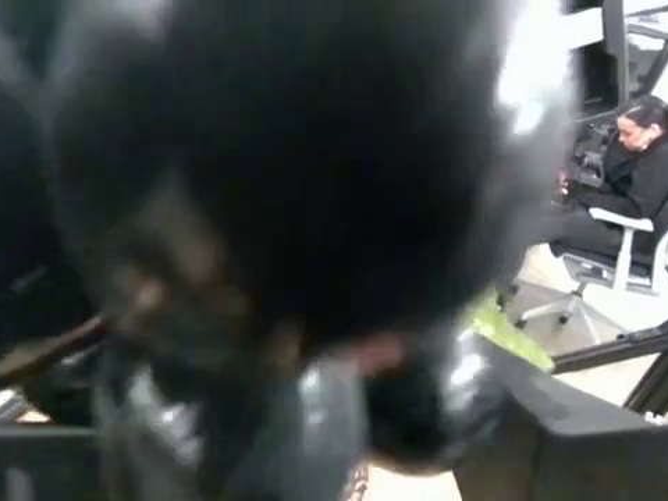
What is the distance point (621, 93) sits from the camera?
0.16 m

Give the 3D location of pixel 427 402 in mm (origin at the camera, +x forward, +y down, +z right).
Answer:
(68, 23, 14)

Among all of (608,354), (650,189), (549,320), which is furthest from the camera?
(549,320)

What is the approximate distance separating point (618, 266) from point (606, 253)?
0.266 feet

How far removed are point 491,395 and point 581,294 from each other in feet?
10.02

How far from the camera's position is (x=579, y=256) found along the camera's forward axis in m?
2.36

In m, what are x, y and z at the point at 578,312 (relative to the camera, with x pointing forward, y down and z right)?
(2.676, 0.360, 1.413)

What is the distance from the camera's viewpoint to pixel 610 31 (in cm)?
15.0

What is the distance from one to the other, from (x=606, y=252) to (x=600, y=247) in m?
0.04

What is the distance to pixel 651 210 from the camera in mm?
2084

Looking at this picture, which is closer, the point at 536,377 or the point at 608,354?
the point at 536,377

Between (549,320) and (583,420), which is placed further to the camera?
(549,320)

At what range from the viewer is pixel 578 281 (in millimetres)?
2461

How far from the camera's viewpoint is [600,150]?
6.288 ft

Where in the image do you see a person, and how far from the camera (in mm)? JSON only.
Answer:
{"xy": [640, 153], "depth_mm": 2080}

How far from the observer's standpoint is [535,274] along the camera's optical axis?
2.89 meters

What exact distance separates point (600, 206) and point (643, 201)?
0.548ft

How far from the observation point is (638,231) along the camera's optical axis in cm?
217.0
